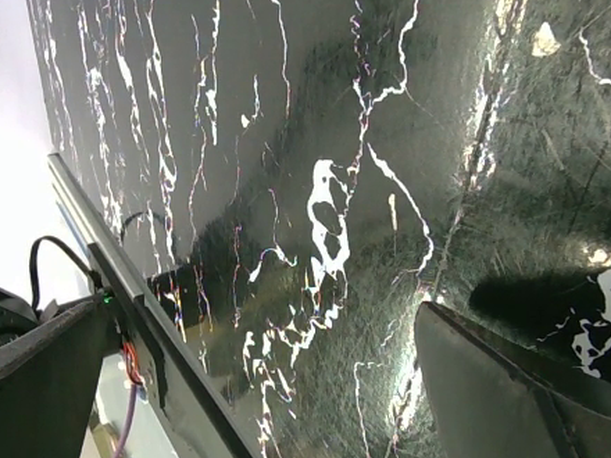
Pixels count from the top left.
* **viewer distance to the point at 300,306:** 230mm.
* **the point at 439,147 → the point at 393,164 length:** 18mm.
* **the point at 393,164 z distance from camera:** 161mm.
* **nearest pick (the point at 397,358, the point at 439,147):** The point at 439,147.
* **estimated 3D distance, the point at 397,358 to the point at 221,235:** 130mm.
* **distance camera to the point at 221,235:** 281mm.
